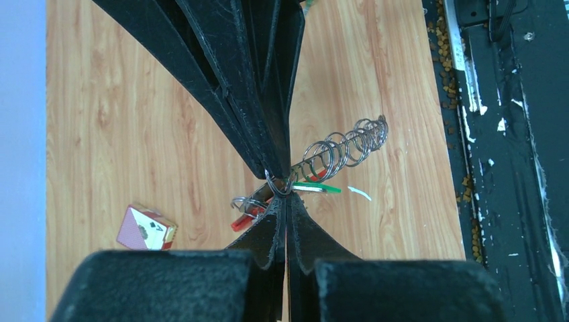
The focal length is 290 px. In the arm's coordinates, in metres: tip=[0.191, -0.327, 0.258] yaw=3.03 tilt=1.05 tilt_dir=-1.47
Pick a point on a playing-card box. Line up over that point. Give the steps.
Playing-card box: pixel (147, 231)
Going straight down, the gripper lands at: (353, 198)
Error right in the image ~ -0.315 m
Error up in the image ~ -0.054 m
Image right, in the arm's axes = (cos(yaw), sin(yaw)) = (cos(3.03), sin(3.03)) = (-0.994, 0.111)
Image up, in the arm's axes = (-sin(yaw), cos(yaw)) = (-0.111, -0.994)
Move = error right * image right + error up * image up = -0.315 * (-0.994, 0.111) + (-0.054) * (-0.111, -0.994) = (0.319, 0.019) m
Target = tip + move = (0.191, -0.327) + (0.319, 0.019) = (0.510, -0.308) m
Length of the move = sqrt(0.319**2 + 0.019**2) = 0.320 m
Lined up already (within 0.02 m)? 0.320 >= 0.02, so no
